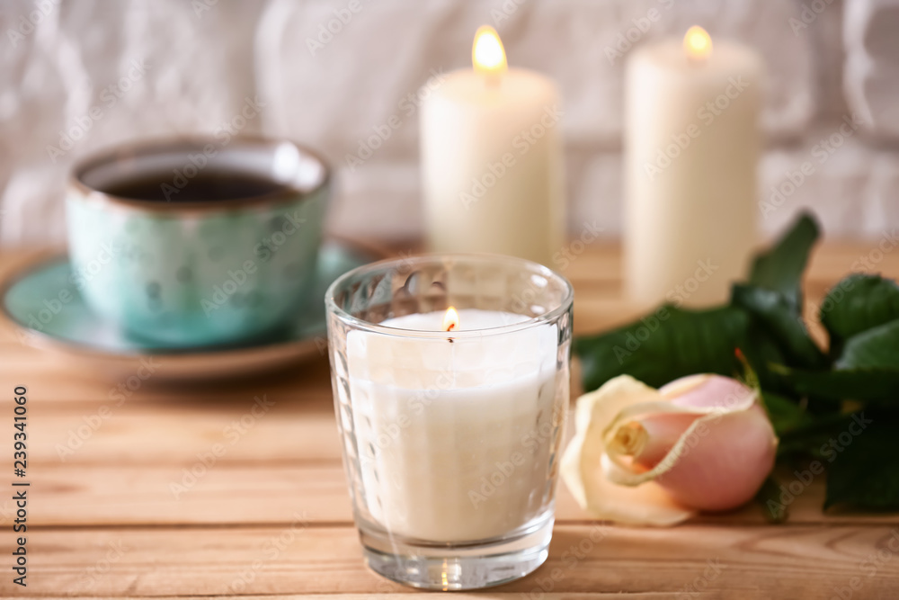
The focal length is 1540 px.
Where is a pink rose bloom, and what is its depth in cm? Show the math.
Location: (668, 450)
Edge pixels: (562, 462), (774, 435)
Size in pixels = √((774 - 562)² + (462 - 435)²) = 214 px
Actual size ≈ 6.9 cm
Depth = focal length · actual size / size in pixels = 1540 · 6.9 / 214 = 49.7 cm
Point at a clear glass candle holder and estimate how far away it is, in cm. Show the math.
Location: (452, 414)
Edge pixels: (449, 255), (455, 589)
Size in pixels = √((455 - 449)² + (589 - 255)²) = 334 px
Actual size ≈ 10.1 cm
Depth = focal length · actual size / size in pixels = 1540 · 10.1 / 334 = 46.6 cm
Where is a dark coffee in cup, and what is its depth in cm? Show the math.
Location: (196, 186)
Edge pixels: (101, 190), (286, 186)
Size in pixels = √((286 - 101)² + (190 - 186)²) = 185 px
Actual size ≈ 7.6 cm
Depth = focal length · actual size / size in pixels = 1540 · 7.6 / 185 = 63.3 cm
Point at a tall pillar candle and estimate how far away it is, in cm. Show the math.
Location: (689, 167)
Edge pixels: (680, 302), (697, 27)
Size in pixels = √((697 - 680)² + (302 - 27)²) = 276 px
Actual size ≈ 11.5 cm
Depth = focal length · actual size / size in pixels = 1540 · 11.5 / 276 = 64.2 cm
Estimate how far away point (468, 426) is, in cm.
45.5
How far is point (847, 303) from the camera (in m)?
0.51
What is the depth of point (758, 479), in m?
0.50
